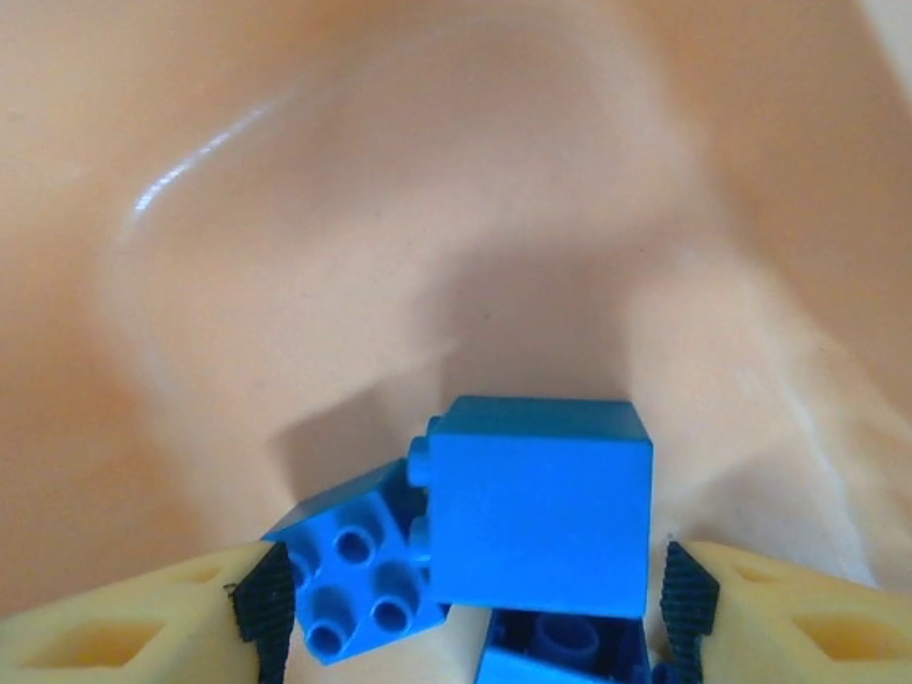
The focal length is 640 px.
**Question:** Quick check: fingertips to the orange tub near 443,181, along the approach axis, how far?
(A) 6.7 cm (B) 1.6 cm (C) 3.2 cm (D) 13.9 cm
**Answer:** (A) 6.7 cm

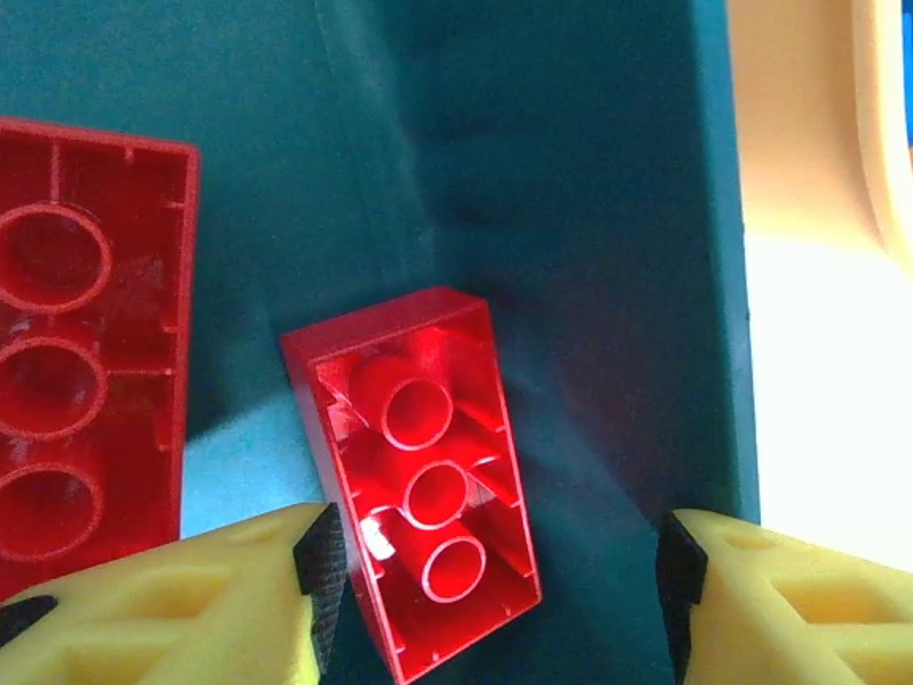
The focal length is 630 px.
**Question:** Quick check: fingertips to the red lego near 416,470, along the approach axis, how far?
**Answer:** 1.5 cm

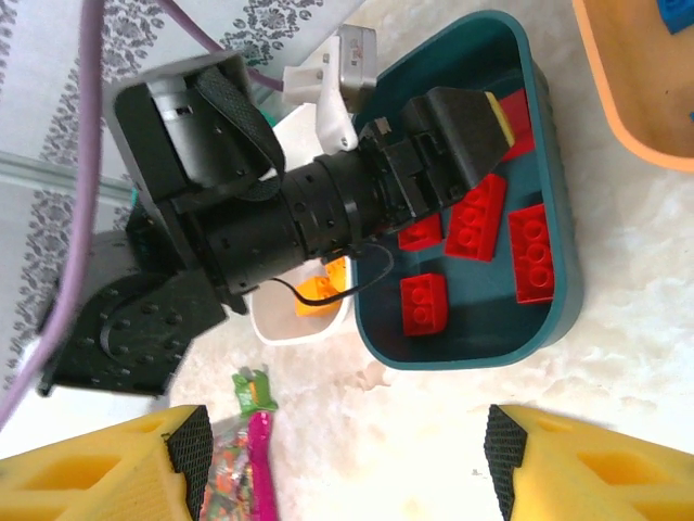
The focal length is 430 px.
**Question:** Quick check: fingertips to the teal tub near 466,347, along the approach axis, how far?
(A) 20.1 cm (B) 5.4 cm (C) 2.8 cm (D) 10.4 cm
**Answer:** (A) 20.1 cm

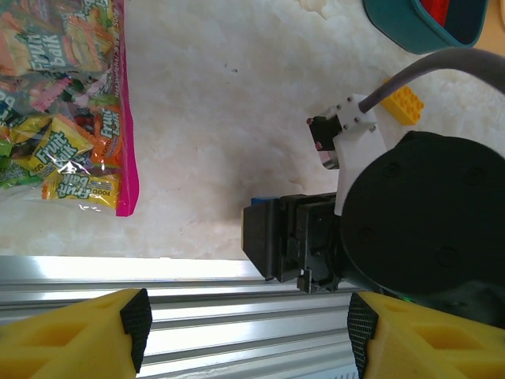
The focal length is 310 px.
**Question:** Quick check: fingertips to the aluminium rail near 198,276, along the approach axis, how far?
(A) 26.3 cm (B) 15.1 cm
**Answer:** (B) 15.1 cm

